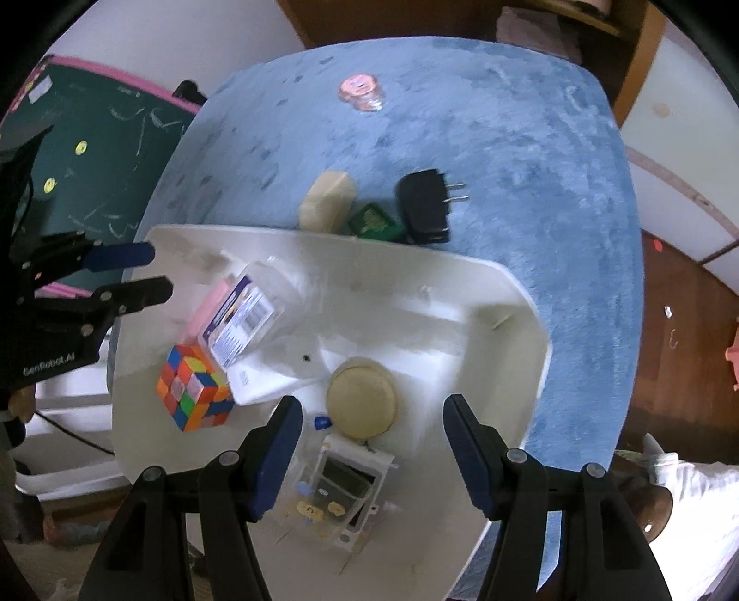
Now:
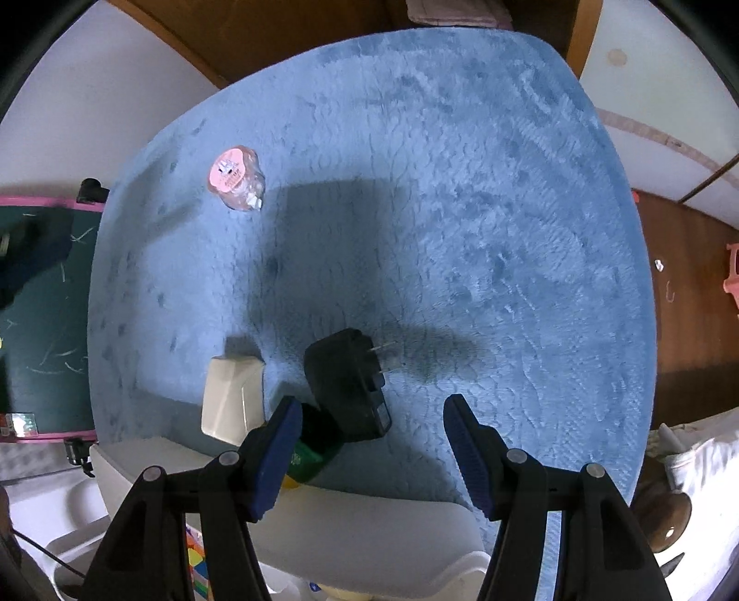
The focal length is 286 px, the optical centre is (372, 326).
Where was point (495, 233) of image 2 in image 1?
[533, 156]
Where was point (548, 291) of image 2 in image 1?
[562, 193]
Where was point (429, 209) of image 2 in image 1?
[494, 135]
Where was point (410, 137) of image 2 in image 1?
[488, 100]
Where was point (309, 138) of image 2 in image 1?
[420, 84]
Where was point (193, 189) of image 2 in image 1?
[318, 93]
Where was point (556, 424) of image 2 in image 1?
[567, 275]
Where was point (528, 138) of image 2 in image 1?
[561, 119]
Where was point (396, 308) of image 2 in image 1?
[465, 176]
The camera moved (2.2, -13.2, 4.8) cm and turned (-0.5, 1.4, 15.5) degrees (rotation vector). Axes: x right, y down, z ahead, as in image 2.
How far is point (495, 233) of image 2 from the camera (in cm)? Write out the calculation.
Match in image 1: (533, 156)
Lens distortion: too large to triangulate
Depth by eye ≈ 14.5 cm
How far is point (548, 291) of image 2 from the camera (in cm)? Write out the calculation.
Match in image 1: (562, 193)
Lens distortion: too large to triangulate
Depth by eye ≈ 13.6 cm
